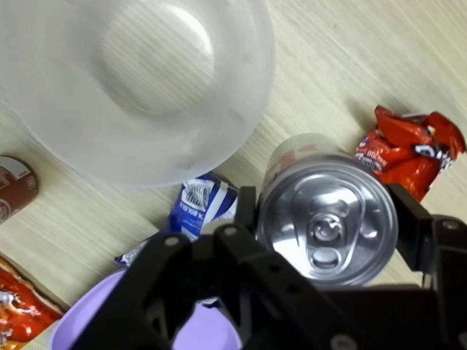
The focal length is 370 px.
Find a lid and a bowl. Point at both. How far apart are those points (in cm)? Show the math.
Lid: pixel (328, 226), depth ≈ 14.6 cm
Bowl: pixel (135, 67), depth ≈ 34.9 cm
Offset across the image ≈ 18.5 cm
Depth offset = 34.9 − 14.6 = 20.3 cm
Total distance = √(offset across the image² + depth offset²) = √(18.5² + 20.3²) = 27.5 cm
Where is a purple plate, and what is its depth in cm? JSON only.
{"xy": [208, 333], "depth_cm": 43.0}
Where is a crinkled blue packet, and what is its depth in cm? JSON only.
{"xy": [206, 200], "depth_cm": 34.4}
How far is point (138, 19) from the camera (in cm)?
33.8
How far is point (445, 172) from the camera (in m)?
0.401
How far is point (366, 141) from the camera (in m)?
0.364
